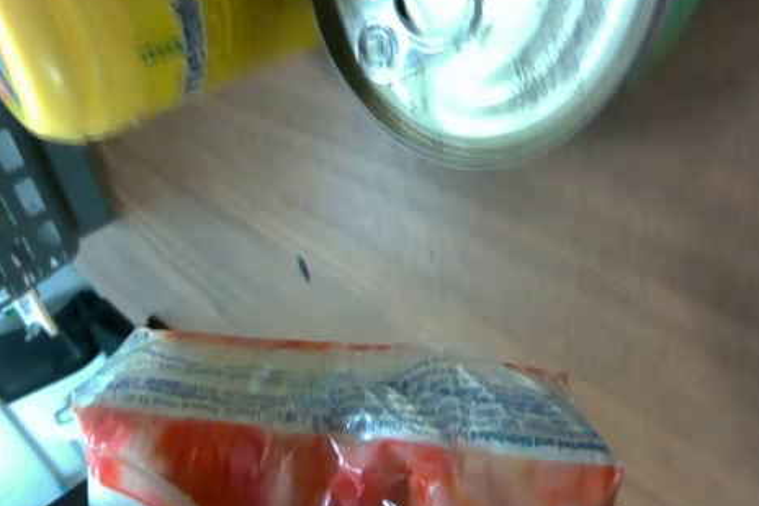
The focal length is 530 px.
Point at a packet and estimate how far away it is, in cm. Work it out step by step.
Position in the image: (300, 457)
Opposite edges: (87, 453), (610, 453)
Span in the image = 610 - 87 = 523 px
Actual span ≈ 6.5 cm
Depth = focal length · actual span / span in the image = 530 · 6.5 / 523 = 6.6 cm
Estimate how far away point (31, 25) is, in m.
0.10
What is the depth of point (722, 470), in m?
0.15
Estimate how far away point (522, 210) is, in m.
0.15
